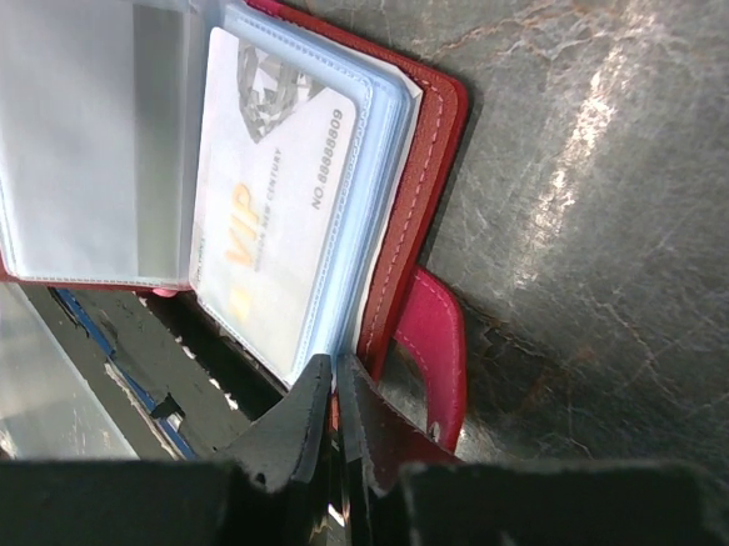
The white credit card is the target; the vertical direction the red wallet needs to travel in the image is up.
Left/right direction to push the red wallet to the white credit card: left.
